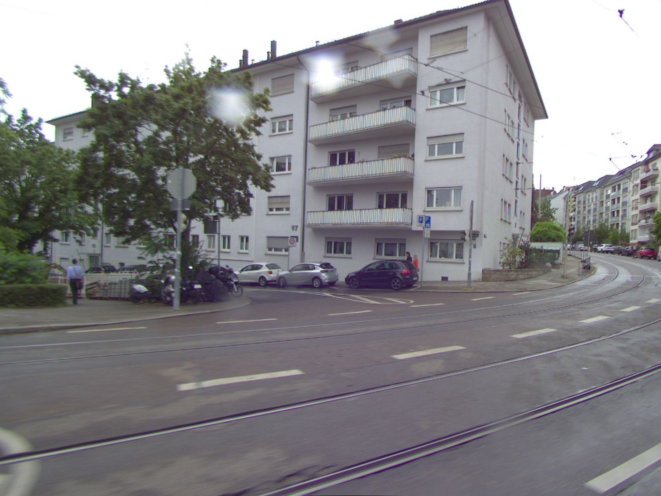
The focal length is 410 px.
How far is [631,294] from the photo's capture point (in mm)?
15014

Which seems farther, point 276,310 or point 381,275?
point 381,275

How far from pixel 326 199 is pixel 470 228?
33.3ft

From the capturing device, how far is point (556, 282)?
1999 cm

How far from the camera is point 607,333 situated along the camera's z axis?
7.72 meters

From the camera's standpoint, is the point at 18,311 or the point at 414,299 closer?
the point at 18,311

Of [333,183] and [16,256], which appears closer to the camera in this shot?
[16,256]

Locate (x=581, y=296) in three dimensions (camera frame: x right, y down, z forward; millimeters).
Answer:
(9252, 1726, 14443)

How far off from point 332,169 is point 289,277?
7.30 m

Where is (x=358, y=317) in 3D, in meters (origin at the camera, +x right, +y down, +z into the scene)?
(0.69, 1.61, 9.78)

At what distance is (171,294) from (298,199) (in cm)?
1523

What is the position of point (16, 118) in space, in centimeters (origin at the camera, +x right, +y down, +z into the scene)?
(-2155, -853, 2932)

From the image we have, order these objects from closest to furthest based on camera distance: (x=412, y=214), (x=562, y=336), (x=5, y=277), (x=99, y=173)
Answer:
(x=562, y=336)
(x=5, y=277)
(x=99, y=173)
(x=412, y=214)

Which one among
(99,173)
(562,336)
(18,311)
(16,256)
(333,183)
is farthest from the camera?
(333,183)

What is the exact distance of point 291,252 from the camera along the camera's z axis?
1146 inches

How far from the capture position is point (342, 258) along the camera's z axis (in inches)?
1066

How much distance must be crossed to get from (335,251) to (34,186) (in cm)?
1916

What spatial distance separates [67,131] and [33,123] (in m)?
20.2

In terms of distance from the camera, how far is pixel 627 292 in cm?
1573

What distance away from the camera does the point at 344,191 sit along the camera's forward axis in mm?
27162

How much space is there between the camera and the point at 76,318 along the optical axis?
946 centimetres

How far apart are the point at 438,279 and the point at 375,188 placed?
281 inches

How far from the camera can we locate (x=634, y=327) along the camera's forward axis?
329 inches
